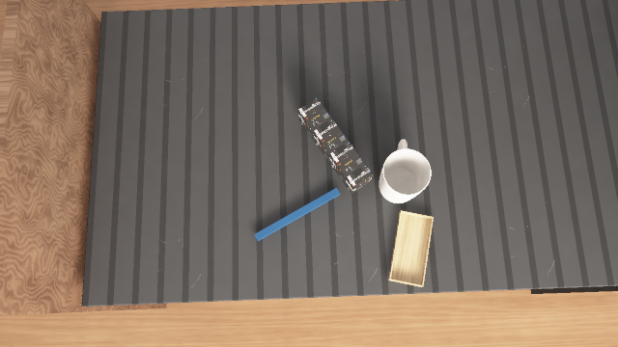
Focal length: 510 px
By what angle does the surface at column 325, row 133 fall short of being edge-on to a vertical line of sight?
Approximately 90 degrees.
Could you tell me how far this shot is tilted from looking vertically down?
Approximately 14 degrees.
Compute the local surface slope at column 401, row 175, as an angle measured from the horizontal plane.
Approximately 0 degrees.
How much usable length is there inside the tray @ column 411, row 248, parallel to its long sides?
Approximately 5.0 inches.
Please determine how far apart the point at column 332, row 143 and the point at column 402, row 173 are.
Approximately 6.2 inches.
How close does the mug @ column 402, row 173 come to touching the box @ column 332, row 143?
Approximately 0.5 inches.
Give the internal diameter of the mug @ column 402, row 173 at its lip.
Approximately 3.2 inches.
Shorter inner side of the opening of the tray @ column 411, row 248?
Approximately 2.3 inches.
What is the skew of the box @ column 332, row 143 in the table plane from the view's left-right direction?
Approximately 56 degrees.
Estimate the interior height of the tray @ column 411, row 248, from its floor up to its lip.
Approximately 0.6 inches.
